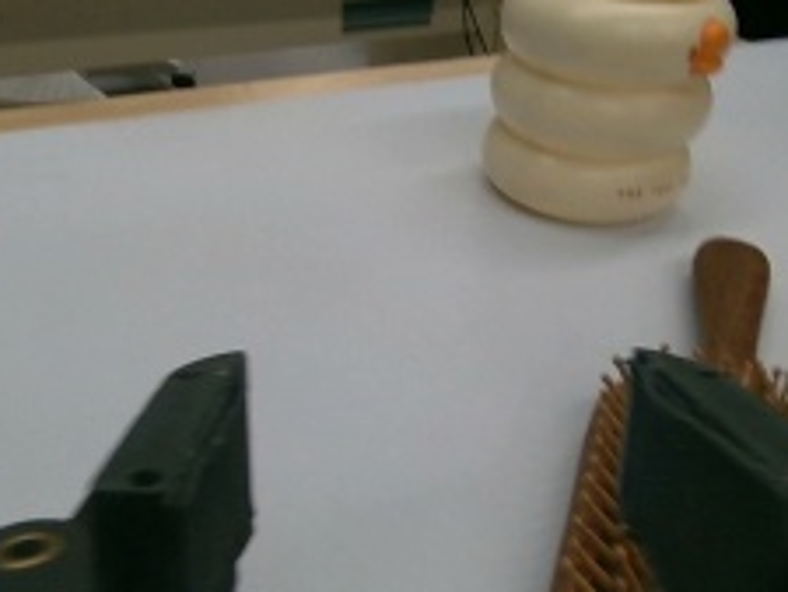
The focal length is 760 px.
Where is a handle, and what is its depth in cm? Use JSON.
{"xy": [730, 264], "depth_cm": 30.6}
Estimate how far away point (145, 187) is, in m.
0.38
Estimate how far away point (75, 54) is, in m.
1.37
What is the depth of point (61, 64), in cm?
137.4
